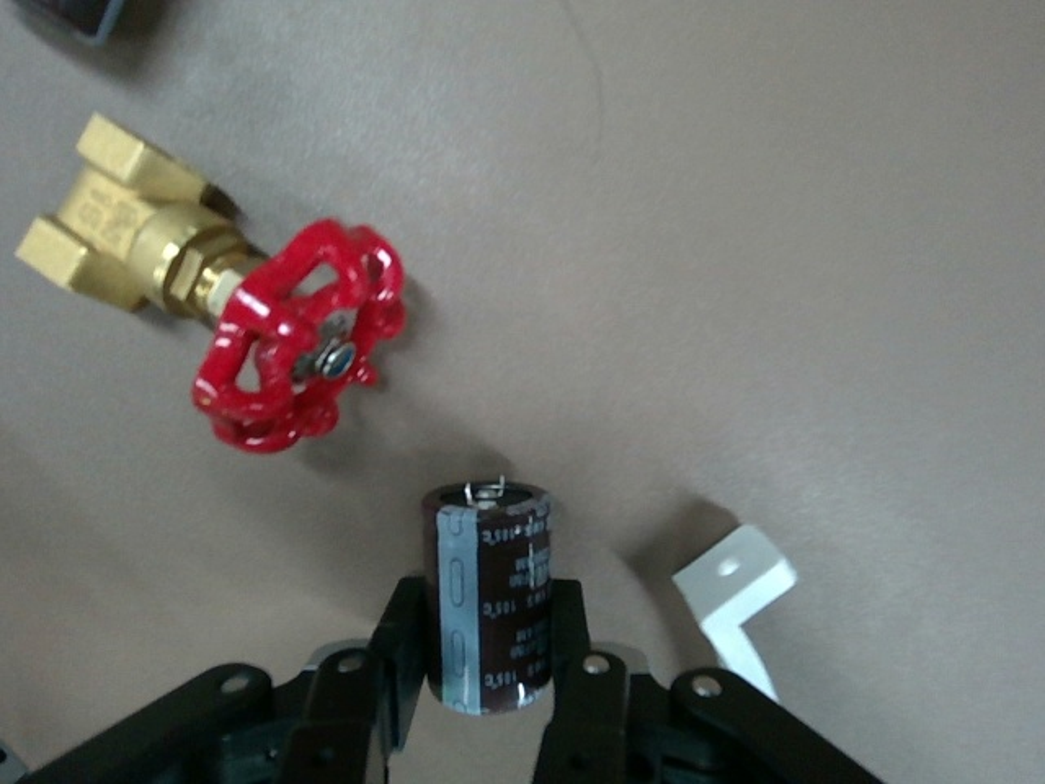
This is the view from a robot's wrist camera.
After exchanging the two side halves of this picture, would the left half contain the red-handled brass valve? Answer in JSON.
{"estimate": "no"}
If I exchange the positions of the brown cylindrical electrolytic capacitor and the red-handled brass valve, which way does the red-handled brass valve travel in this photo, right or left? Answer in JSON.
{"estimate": "right"}
